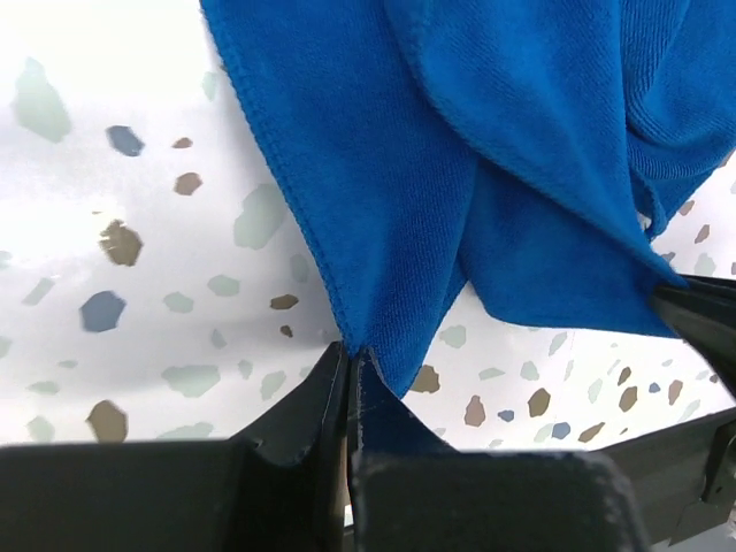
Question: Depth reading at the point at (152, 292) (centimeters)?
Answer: 15.1

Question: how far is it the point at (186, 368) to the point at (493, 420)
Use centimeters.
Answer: 15.5

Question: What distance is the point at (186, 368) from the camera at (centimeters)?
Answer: 16.5

